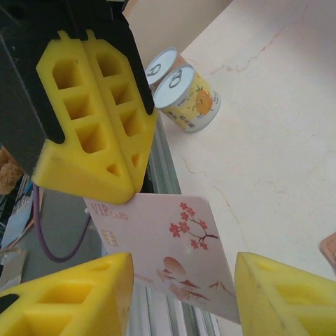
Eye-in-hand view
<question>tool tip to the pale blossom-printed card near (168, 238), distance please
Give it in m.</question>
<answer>0.016 m</answer>
